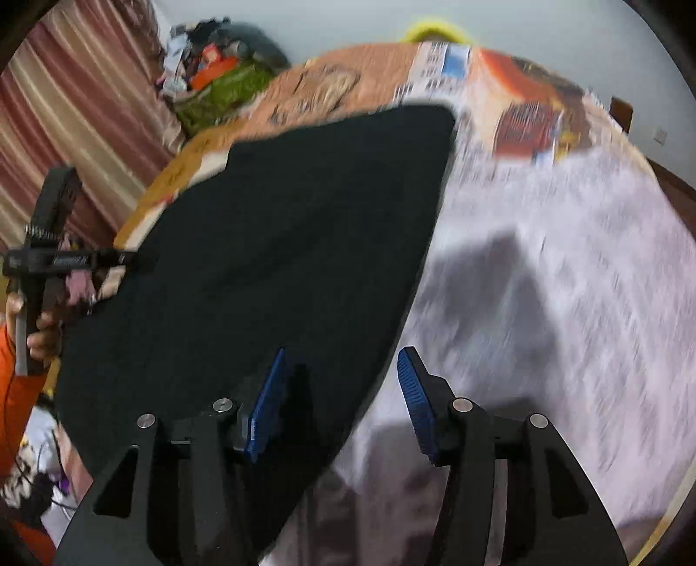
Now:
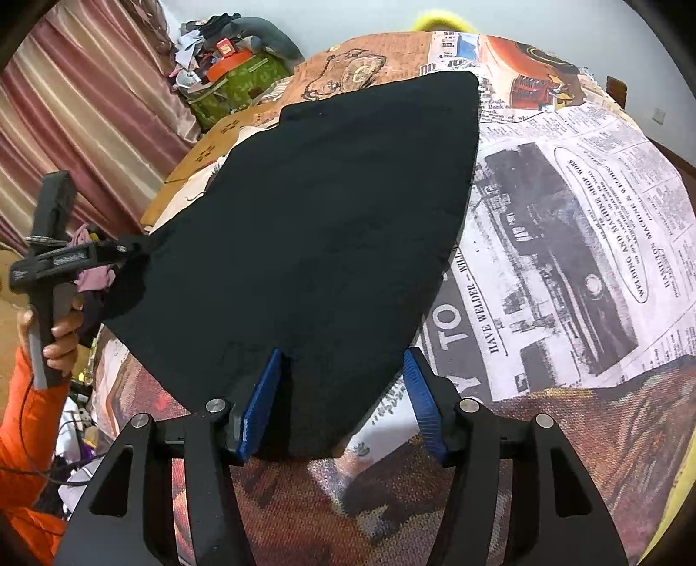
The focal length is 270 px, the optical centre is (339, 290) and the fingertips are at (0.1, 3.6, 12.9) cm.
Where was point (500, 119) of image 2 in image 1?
[475, 180]
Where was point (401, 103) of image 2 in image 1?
[355, 151]
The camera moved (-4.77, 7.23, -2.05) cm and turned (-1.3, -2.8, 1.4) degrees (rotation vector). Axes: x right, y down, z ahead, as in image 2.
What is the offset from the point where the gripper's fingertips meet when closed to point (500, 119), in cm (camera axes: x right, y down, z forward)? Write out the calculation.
Same point in image 1: (475, 180)
Lens distortion: too large to triangulate
Estimated depth: about 19.0 cm
Right of the camera: about 15.8 cm
Down from the camera: about -16.9 cm
From the fingertips = (right, down, depth) - fingertips = (15.8, -16.9, 19.0) - (0.1, 3.6, 12.9) = (15.7, -20.5, 6.1) cm
If I closed now, would that point be between the fingertips? no
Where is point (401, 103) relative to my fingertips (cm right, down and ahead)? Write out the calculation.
Same point in image 1: (355, 151)
Lens distortion: too large to triangulate
Estimated depth: about 21.7 cm
Right of the camera: about 6.1 cm
Down from the camera: about -18.7 cm
From the fingertips = (right, down, depth) - fingertips = (6.1, -18.7, 21.7) - (0.1, 3.6, 12.9) = (6.0, -22.3, 8.8) cm
If I closed now, would that point be between the fingertips? no
